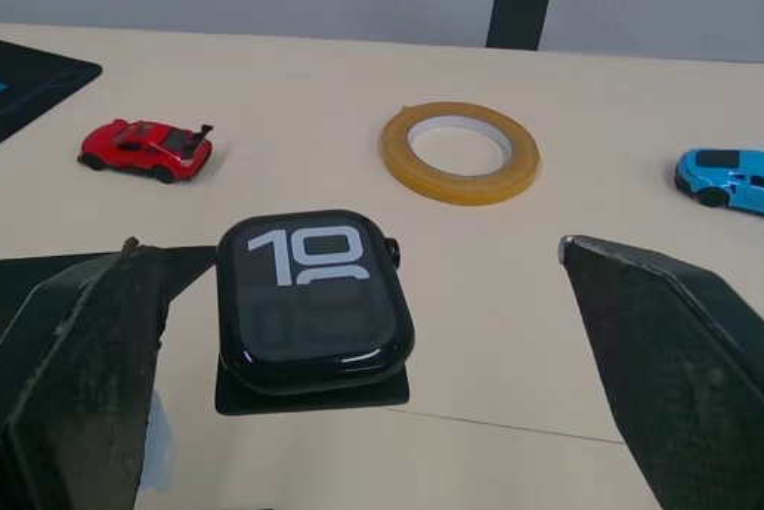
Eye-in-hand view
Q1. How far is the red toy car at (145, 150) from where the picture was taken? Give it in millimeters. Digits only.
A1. 427

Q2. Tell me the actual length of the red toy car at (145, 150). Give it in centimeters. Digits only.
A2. 10.0

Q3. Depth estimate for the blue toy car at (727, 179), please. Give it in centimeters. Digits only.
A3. 37.7

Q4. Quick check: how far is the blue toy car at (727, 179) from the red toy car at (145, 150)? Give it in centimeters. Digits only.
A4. 39.8

